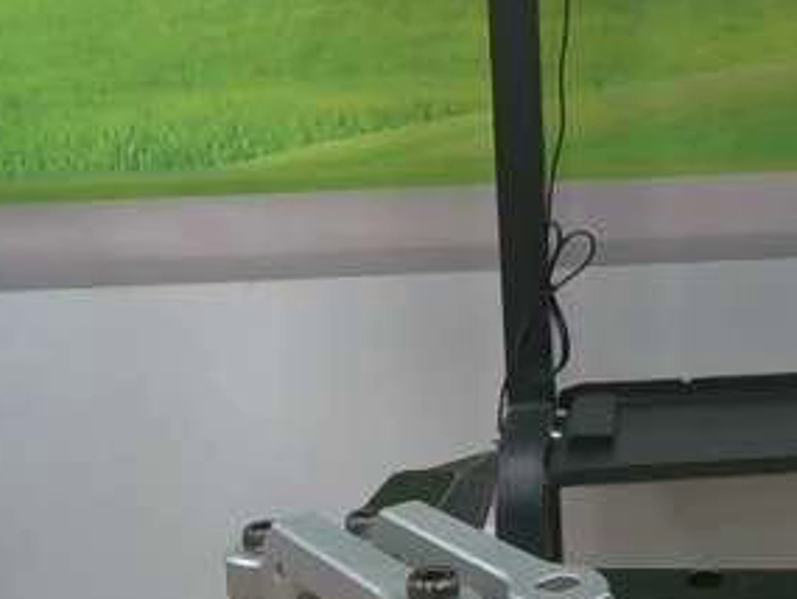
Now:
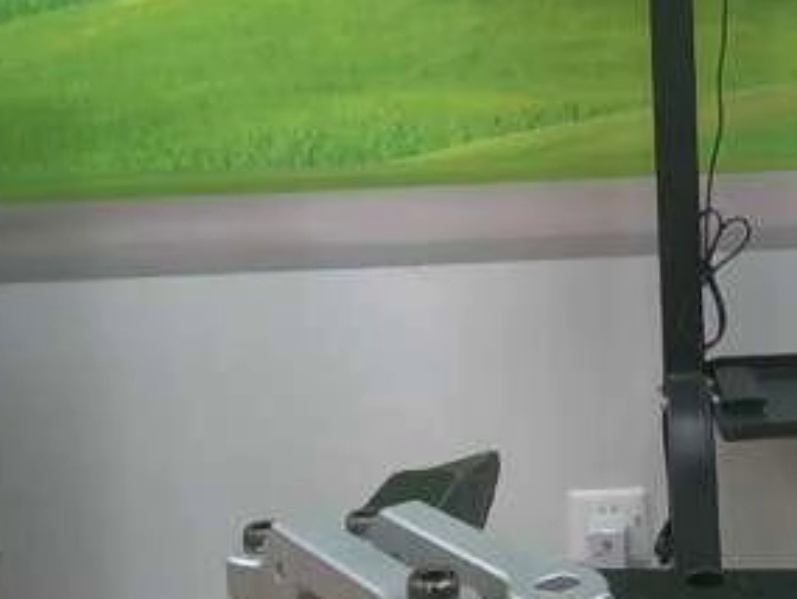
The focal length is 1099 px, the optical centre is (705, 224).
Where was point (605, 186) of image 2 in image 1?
[460, 192]
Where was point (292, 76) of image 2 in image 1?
[112, 72]
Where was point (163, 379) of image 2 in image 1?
out of view
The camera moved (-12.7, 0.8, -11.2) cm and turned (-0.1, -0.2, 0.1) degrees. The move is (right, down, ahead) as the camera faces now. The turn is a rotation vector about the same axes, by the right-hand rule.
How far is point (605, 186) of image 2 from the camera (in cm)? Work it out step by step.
Match in image 1: (460, 192)
Lens distortion: small
Without the rotation = (460, 192) rotated by (0.1, 0.2, -0.1) degrees = (464, 191)
Disparity in x = 464 - 605 = -141 px
Pixels from centre = 464 - 705 = -241 px
Depth = (focal length × move right - pixels from centre × move ahead) / disparity = (1099 × (-12.7) - (-241) × (-11.2)) / (-141) = (-13957.3 - 2699.2) / (-141) = -16656.5 / (-141) = 118.1 cm
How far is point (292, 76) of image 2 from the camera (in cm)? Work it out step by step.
Match in image 1: (112, 72)
Lens distortion: small
Without the rotation = (112, 72) rotated by (0.1, 0.2, -0.1) degrees = (117, 71)
Disparity in x = 117 - 292 = -175 px
Pixels from centre = 117 - 705 = -588 px
Depth = (focal length × move right - pixels from centre × move ahead) / disparity = (1099 × (-12.7) - (-588) × (-11.2)) / (-175) = (-13957.3 - 6585.6) / (-175) = -20542.9 / (-175) = 117.4 cm
